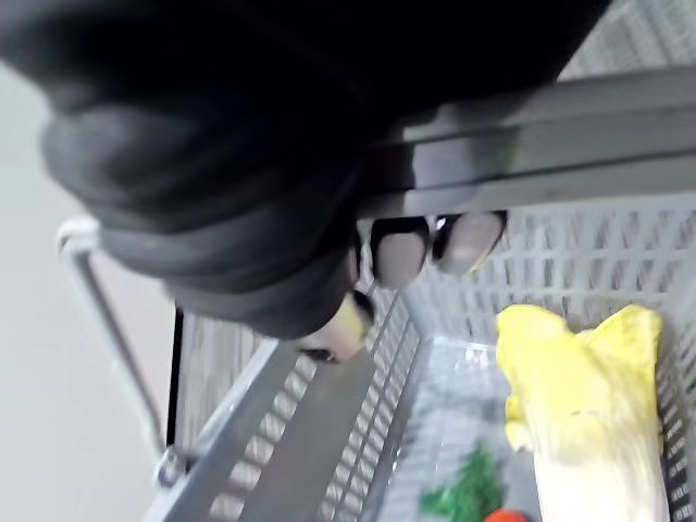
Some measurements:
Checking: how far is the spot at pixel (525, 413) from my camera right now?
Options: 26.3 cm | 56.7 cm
26.3 cm
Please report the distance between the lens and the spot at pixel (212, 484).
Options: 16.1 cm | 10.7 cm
16.1 cm
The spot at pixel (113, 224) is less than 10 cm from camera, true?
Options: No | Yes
Yes
